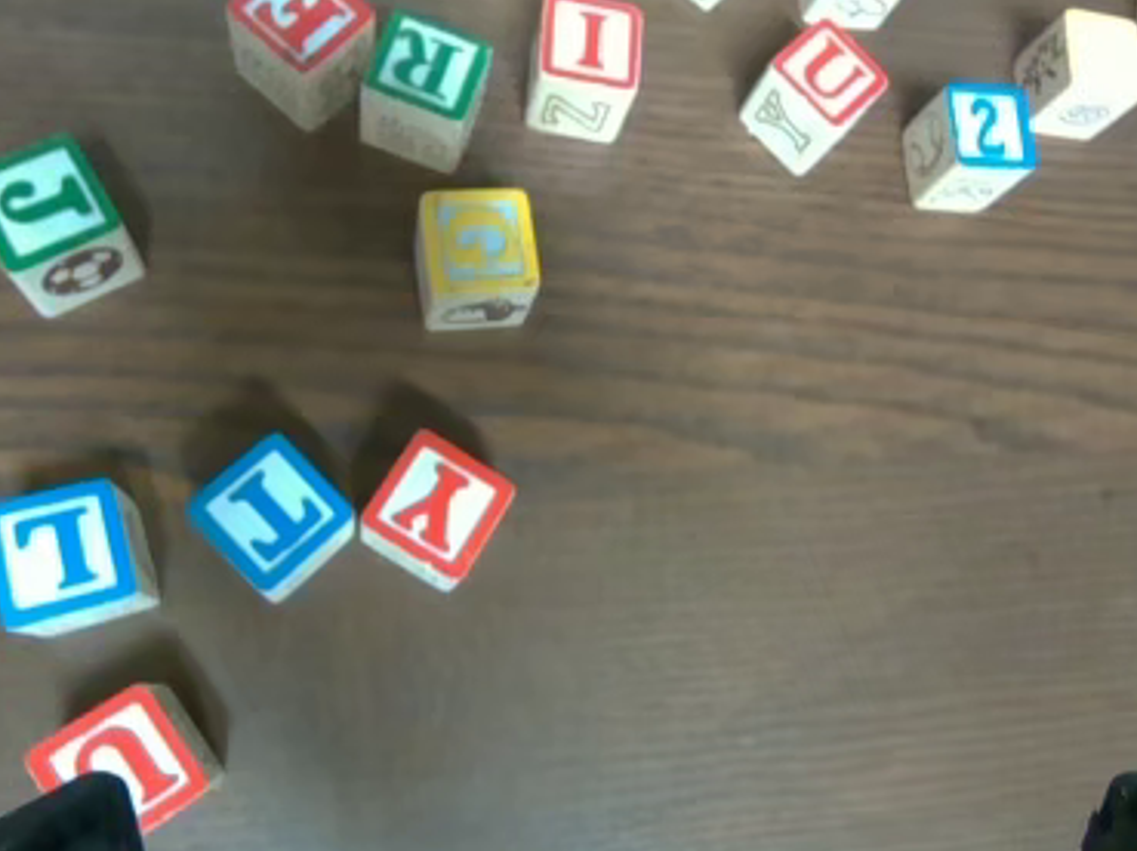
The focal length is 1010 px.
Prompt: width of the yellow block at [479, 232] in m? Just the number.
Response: 0.030

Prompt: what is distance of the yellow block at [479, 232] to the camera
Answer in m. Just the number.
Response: 0.275

